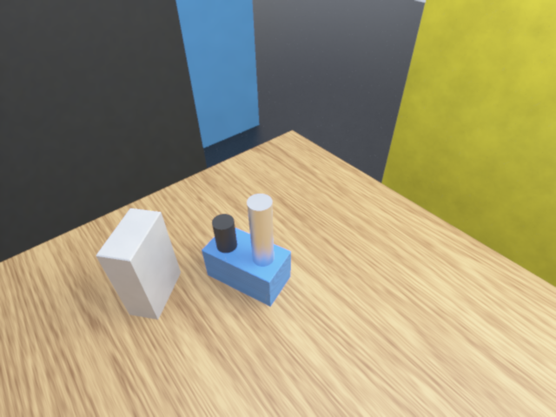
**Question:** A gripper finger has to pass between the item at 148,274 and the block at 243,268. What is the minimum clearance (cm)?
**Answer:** 2.6 centimetres

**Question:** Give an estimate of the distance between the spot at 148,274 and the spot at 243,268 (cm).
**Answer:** 7.4 centimetres

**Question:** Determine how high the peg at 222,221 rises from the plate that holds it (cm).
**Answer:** 3.0 centimetres

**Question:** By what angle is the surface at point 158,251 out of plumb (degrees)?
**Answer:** 0°

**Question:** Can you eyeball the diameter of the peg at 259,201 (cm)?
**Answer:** 1.9 centimetres

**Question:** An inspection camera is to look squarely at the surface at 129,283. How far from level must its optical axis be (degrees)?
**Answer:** 0°

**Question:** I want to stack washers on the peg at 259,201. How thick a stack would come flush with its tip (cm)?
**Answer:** 6.4 centimetres

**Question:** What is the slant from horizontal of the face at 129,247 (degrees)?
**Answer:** 0°

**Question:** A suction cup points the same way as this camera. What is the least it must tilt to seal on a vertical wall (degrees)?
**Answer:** 43°

